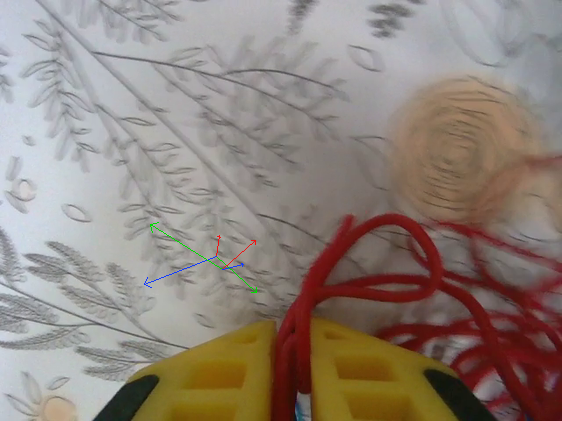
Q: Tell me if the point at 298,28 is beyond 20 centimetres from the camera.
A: Nope.
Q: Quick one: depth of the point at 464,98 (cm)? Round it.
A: About 9 centimetres.
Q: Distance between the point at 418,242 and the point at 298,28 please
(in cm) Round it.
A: About 7 centimetres.
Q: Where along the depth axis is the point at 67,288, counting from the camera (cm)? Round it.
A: About 10 centimetres.
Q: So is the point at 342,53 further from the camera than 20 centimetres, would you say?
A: Nope.
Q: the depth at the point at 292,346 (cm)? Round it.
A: About 8 centimetres.
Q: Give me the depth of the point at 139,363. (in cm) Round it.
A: About 10 centimetres.
